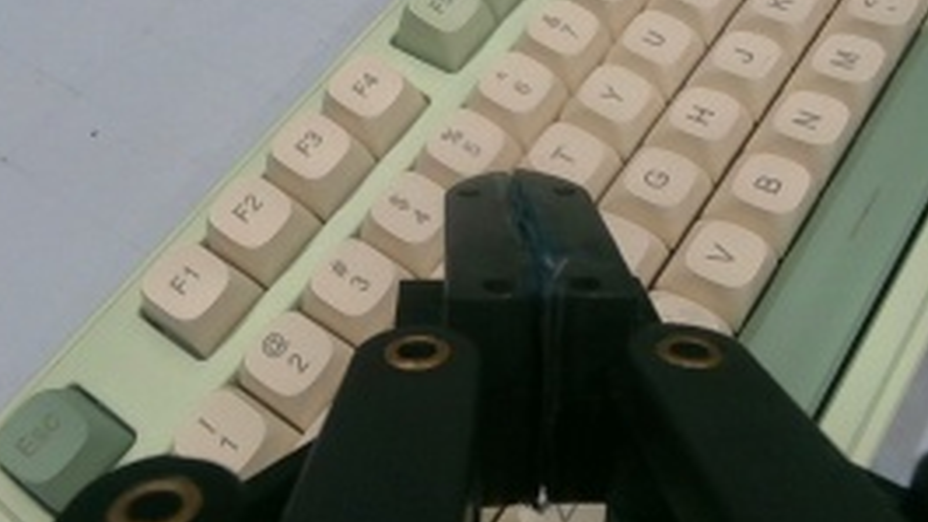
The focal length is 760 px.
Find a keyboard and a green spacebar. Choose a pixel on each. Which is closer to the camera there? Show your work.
Keyboard: pixel (761, 47), depth ~ 16.6 cm
Green spacebar: pixel (828, 285), depth ~ 13.9 cm
Comparison: 13.9 < 16.6
Closer to the camera: green spacebar
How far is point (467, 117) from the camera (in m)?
0.161
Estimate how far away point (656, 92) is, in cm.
16.5
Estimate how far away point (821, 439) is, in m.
0.067
